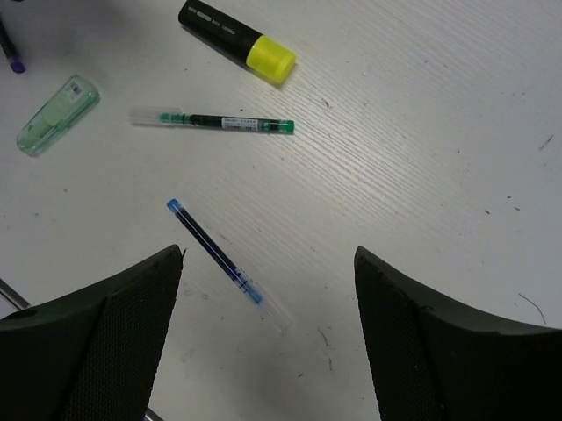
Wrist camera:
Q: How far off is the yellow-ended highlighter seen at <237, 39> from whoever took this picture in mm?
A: 274 mm
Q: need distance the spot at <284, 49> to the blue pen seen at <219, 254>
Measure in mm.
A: 173 mm
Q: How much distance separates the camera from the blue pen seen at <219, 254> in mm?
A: 284 mm
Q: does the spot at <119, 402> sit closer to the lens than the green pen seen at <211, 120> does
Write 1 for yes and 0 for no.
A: 1
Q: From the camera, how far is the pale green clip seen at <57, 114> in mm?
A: 292 mm
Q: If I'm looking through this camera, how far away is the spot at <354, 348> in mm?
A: 274 mm
